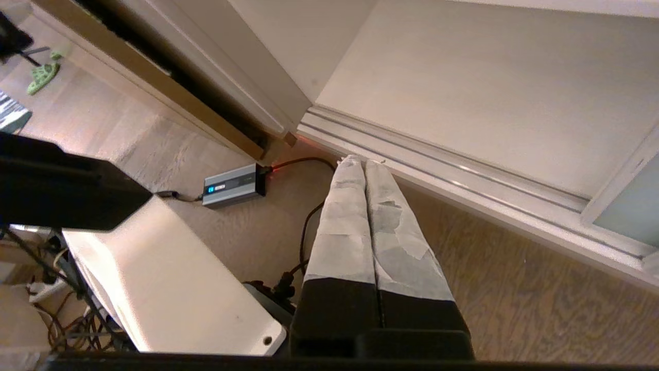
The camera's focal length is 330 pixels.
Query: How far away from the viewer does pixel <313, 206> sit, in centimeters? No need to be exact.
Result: ~95 cm
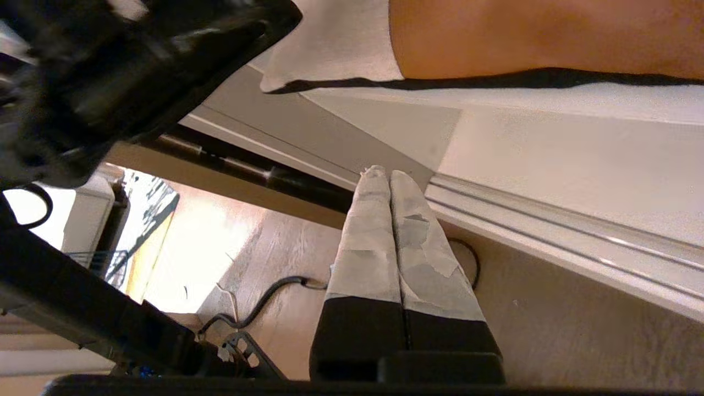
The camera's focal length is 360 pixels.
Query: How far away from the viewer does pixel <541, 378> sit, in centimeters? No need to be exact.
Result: ~67 cm
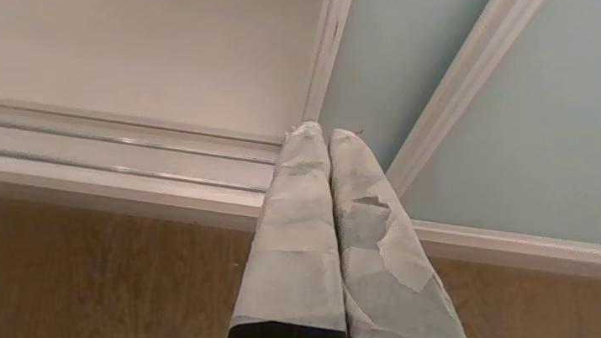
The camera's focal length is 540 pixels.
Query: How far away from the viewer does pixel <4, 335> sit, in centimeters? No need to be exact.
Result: ~61 cm
